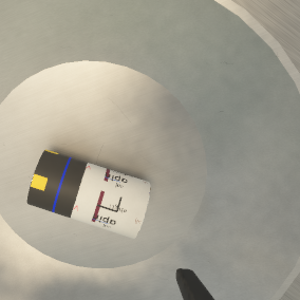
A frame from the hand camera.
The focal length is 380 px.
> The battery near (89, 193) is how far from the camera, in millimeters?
160 millimeters.
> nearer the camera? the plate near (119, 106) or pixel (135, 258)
The plate near (119, 106) is closest.
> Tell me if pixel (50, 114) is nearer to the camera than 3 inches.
no
